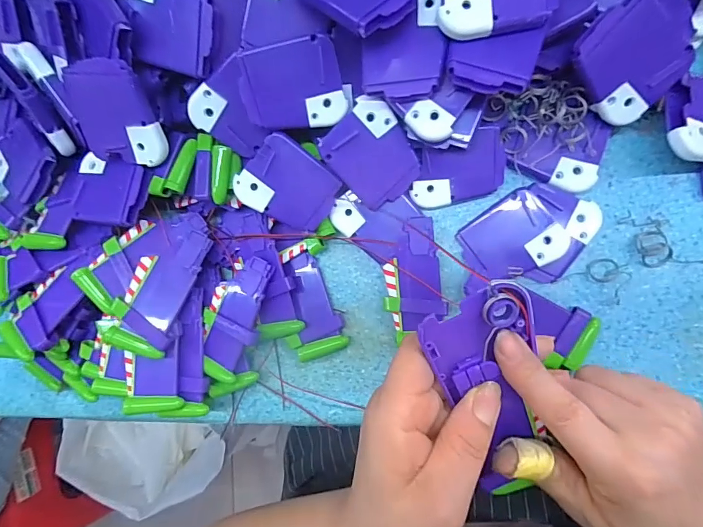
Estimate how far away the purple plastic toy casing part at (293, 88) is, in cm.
24.8
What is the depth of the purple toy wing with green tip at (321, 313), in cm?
29.7
